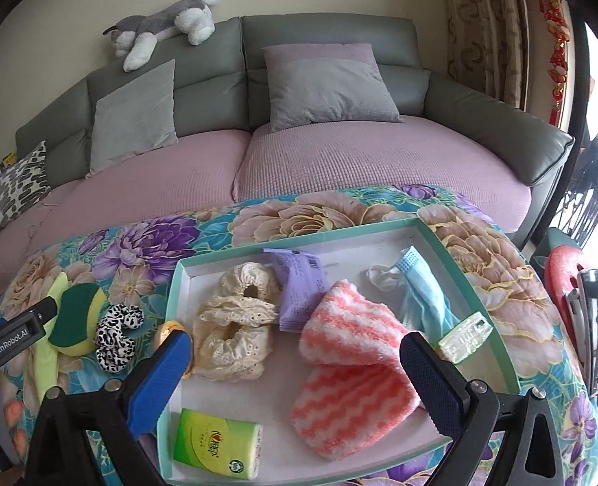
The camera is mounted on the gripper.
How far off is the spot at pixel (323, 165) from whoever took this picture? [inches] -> Estimated at 18.8 inches.
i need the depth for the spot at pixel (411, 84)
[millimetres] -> 806 millimetres, roughly.
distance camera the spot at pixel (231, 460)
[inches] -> Somewhere near 4.7 inches.
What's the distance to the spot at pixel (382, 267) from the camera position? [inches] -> Depth: 10.3 inches.
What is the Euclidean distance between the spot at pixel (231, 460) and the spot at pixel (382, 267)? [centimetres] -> About 23.3 centimetres.
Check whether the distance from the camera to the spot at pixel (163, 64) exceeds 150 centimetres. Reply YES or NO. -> NO.
